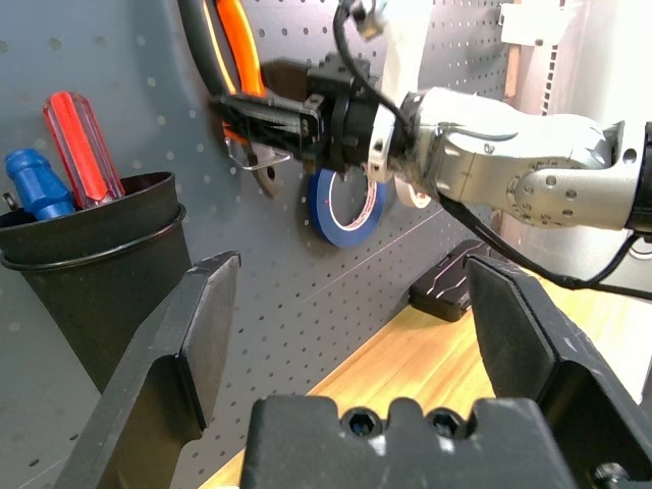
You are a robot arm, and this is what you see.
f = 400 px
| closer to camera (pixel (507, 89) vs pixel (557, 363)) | pixel (557, 363) |
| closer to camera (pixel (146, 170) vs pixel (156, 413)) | pixel (156, 413) |
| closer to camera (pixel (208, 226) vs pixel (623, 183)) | pixel (623, 183) |
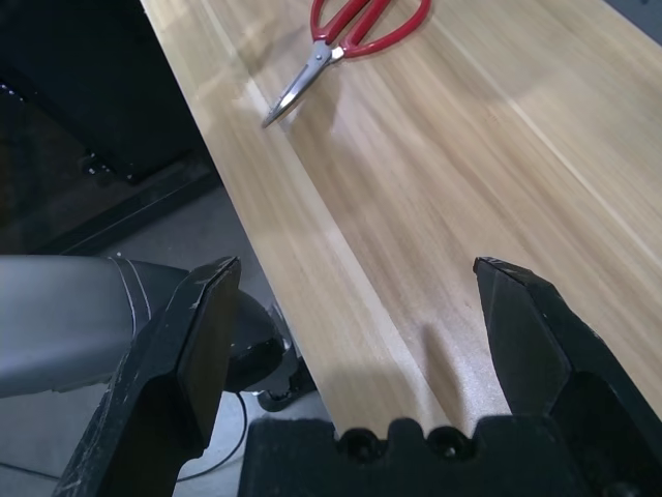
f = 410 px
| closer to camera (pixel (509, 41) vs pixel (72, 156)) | pixel (509, 41) |
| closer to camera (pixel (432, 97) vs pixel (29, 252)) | pixel (432, 97) |
